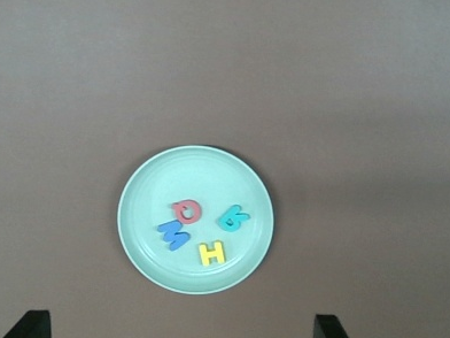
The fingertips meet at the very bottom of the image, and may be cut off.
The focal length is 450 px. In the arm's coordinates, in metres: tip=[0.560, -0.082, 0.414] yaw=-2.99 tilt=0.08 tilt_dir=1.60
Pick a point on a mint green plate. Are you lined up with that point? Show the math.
Mint green plate: pixel (206, 175)
Going straight down, the gripper lands at: (206, 161)
Offset right in the image ≈ -0.002 m
Offset up in the image ≈ -0.018 m
Image right, in the arm's axes = (cos(yaw), sin(yaw)) = (cos(-2.99), sin(-2.99)) = (-0.989, -0.151)
Image up, in the arm's axes = (-sin(yaw), cos(yaw)) = (0.151, -0.989)
Move = offset right × image right + offset up × image up = -0.002 × (-0.989, -0.151) + (-0.018) × (0.151, -0.989) = (-0.001, 0.018) m
New position = tip + move = (0.560, -0.082) + (-0.001, 0.018) = (0.559, -0.064) m
Length of the move = √((-0.001)² + 0.018²) = 0.018 m
Lined up (within 0.02 m)? 0.018 < 0.02, so yes
